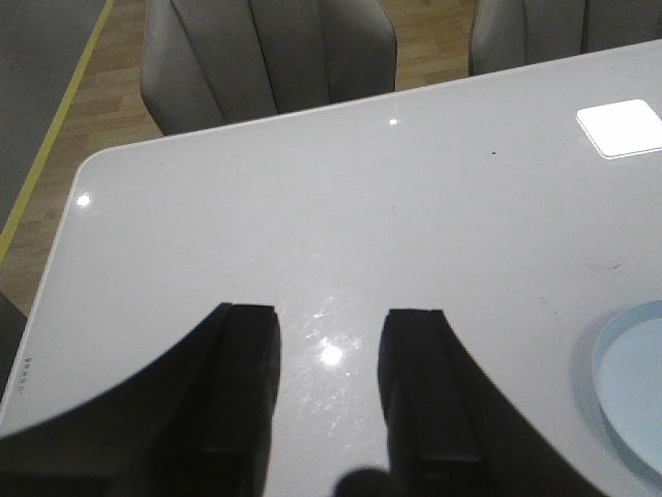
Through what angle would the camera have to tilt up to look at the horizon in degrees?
50

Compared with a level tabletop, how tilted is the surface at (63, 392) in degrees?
0

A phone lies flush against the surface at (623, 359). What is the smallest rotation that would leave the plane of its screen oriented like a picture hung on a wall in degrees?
88

